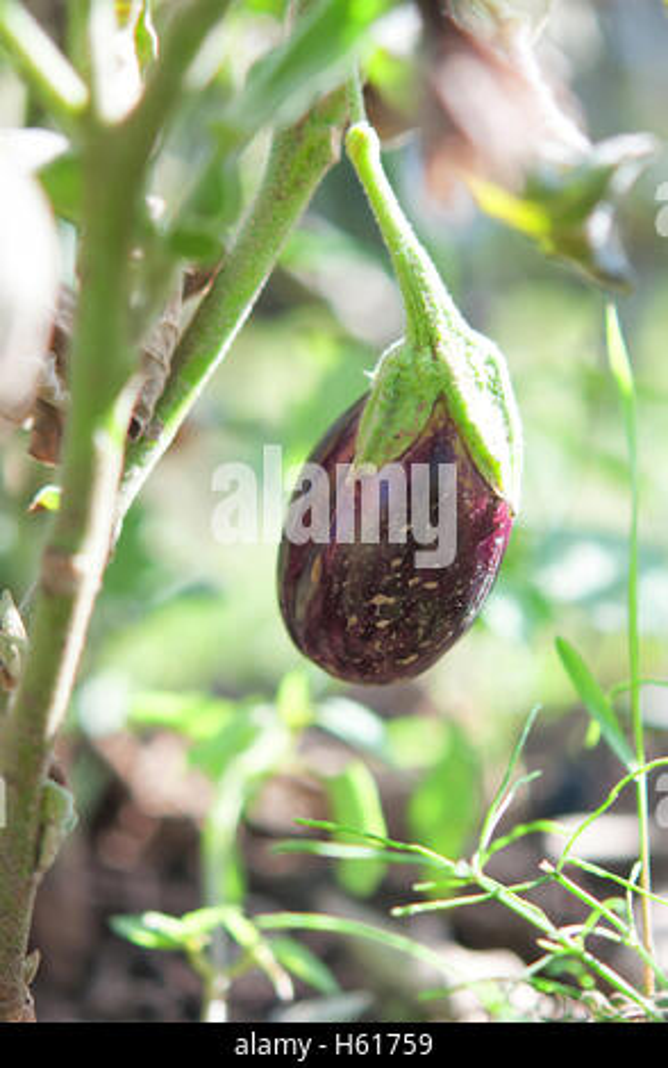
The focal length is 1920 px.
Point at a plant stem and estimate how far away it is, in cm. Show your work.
Position in the image: (635, 632)
Edges: (614, 312), (648, 994)
Apparent size = √((648 - 614)² + (994 - 312)²) = 683 px
Physical size ≈ 14.1 cm
Distance = focal length · physical size / apparent size = 1920 · 14.1 / 683 = 39.6 cm
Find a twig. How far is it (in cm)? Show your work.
Position in the image: (237, 282)
Edges: (119, 523), (341, 92)
Apparent size = √((341 - 119)² + (523 - 92)²) = 485 px
Physical size ≈ 9.4 cm
Distance = focal length · physical size / apparent size = 1920 · 9.4 / 485 = 37.2 cm
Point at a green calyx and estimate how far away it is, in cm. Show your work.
Position in the image: (432, 355)
Edges: (355, 123), (514, 510)
Apparent size = √((514 - 355)² + (510 - 123)²) = 418 px
Physical size ≈ 8.2 cm
Distance = focal length · physical size / apparent size = 1920 · 8.2 / 418 = 37.7 cm
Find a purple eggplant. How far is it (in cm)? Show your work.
Position in the image: (412, 446)
Edges: (366, 123), (376, 682)
Apparent size = √((376 - 366)² + (682 - 123)²) = 559 px
Physical size ≈ 11.2 cm
Distance = focal length · physical size / apparent size = 1920 · 11.2 / 559 = 38.5 cm
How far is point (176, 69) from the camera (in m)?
0.295
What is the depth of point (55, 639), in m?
0.325
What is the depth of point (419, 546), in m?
0.384
